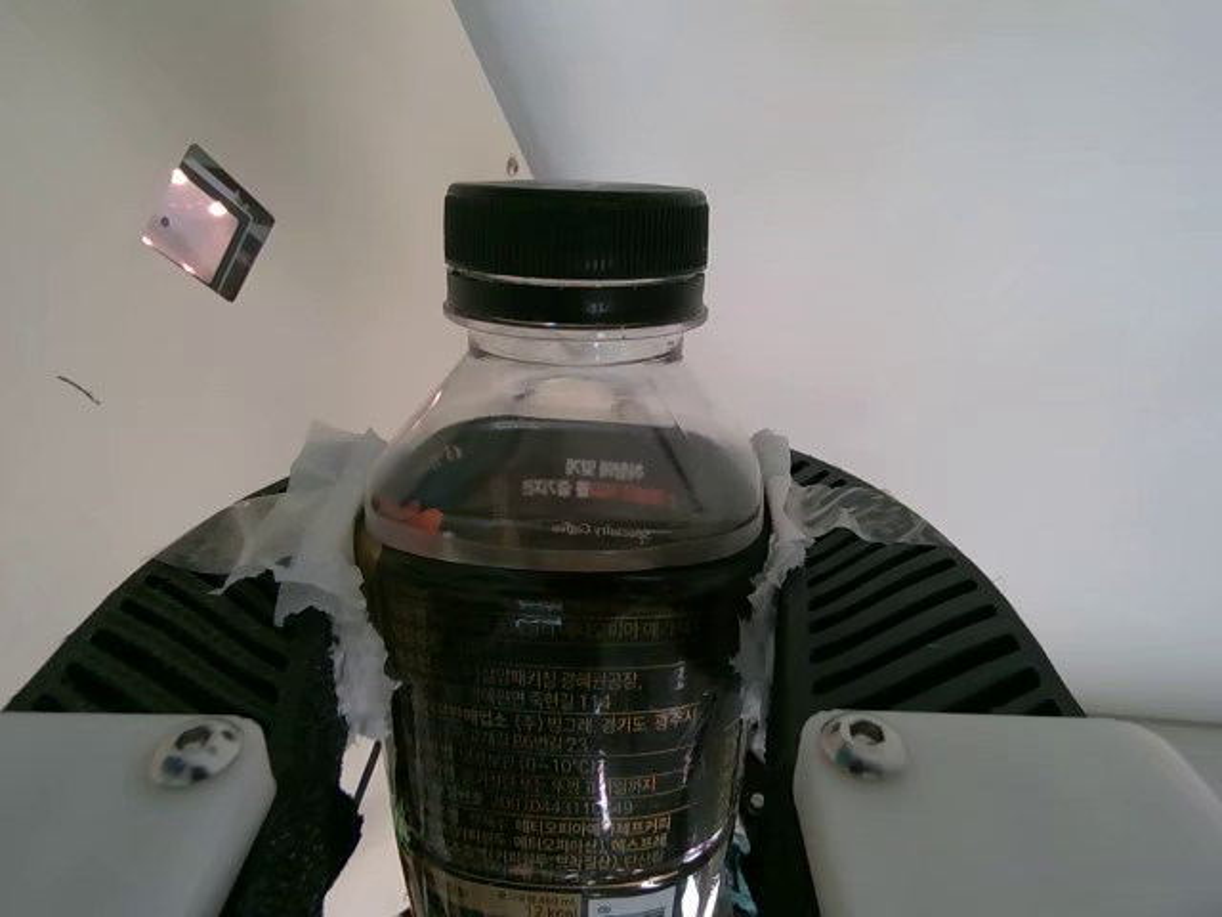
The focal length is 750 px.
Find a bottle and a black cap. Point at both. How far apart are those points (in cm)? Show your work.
Bottle: pixel (562, 526), depth ≈ 9.1 cm
Black cap: pixel (587, 234), depth ≈ 9.3 cm
Difference across the image ≈ 3.6 cm
Depth difference = 9.3 − 9.1 = 0.2 cm
Distance = √(difference across the image² + depth difference²) = √(3.6² + 0.2²) = 3.6 cm
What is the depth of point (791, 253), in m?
0.674
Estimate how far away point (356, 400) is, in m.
0.525
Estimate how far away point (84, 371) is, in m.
0.326
